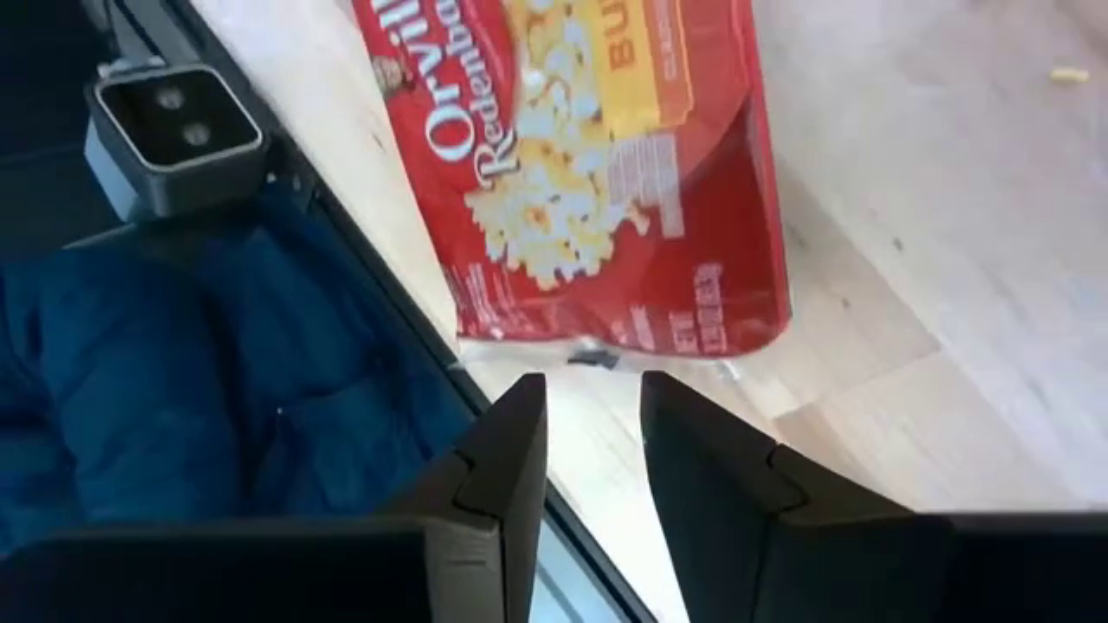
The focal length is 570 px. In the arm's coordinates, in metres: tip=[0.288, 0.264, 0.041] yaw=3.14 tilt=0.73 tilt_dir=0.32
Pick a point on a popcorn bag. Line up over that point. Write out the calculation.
Popcorn bag: at (579, 104)
Spot straight below the gripper: (662, 354)
Offset right in the picture ≈ -0.028 m
Offset up in the picture ≈ 0.047 m
Picture right, in the arm's axes = (cos(yaw), sin(yaw)) = (cos(3.14), sin(3.14)) = (-1.000, 0.002)
Picture up, in the arm's axes = (-sin(yaw), cos(yaw)) = (-0.002, -1.000)
Move = offset right * picture right + offset up * picture up = -0.028 * (-1.000, 0.002) + 0.047 * (-0.002, -1.000) = (0.028, -0.047) m
Goal = tip + move = (0.288, 0.264) + (0.028, -0.047) = (0.316, 0.217) m
Distance to move = sqrt(0.028^2 + (-0.047)^2) = 0.055 m
Lined up before the move (within 0.02 m)? 0.055 >= 0.02, so no
